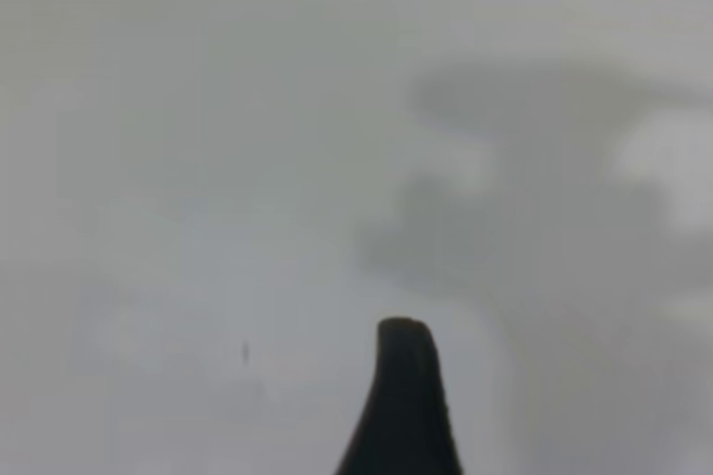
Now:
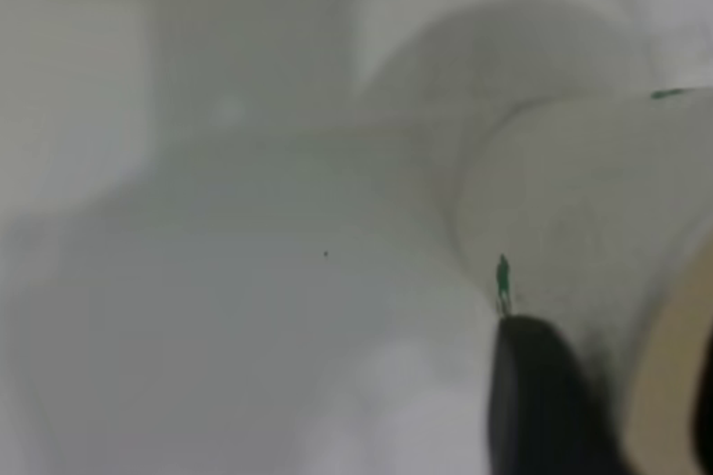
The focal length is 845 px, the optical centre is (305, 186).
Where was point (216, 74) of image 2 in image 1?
out of view
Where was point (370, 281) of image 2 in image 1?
out of view
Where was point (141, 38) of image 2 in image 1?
out of view
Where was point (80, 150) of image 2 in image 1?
out of view
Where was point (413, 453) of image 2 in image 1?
[665, 12]
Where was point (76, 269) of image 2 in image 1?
out of view
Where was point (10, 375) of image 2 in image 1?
out of view
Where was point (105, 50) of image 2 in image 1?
out of view
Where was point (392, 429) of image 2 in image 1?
out of view
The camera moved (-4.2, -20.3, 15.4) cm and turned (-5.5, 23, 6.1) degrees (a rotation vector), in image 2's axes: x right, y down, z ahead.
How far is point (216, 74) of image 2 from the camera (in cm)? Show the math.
In image 1: out of view, so can't triangulate
Depth by eye: about 22.3 cm
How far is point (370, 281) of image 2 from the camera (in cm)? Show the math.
In image 1: out of view, so can't triangulate
Depth by eye: about 23.8 cm
